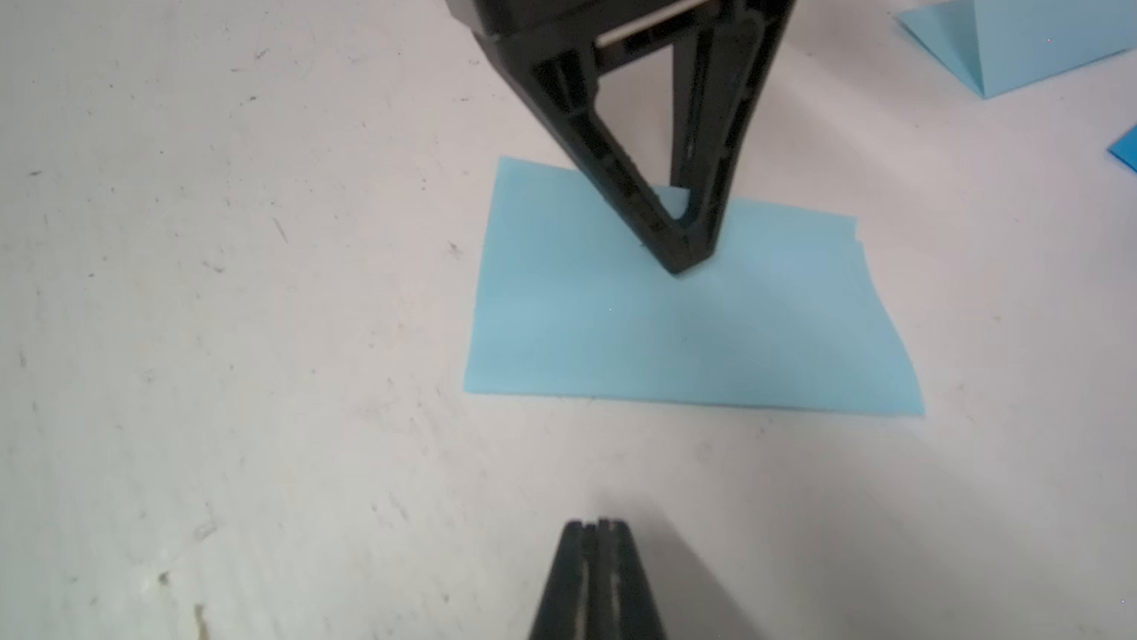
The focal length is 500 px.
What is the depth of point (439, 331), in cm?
13.3
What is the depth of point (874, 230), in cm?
16.8
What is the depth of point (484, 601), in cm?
10.2
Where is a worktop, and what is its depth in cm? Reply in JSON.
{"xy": [178, 284], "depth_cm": 13.1}
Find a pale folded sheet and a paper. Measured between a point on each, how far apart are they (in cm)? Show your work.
Pale folded sheet: pixel (1047, 0), depth ≈ 22.1 cm
Paper: pixel (640, 338), depth ≈ 13.8 cm
Gap in the image plane ≈ 22.9 cm
Depth gap = 22.1 − 13.8 = 8.3 cm
Total distance = √(gap in the image plane² + depth gap²) = √(22.9² + 8.3²) = 24.4 cm
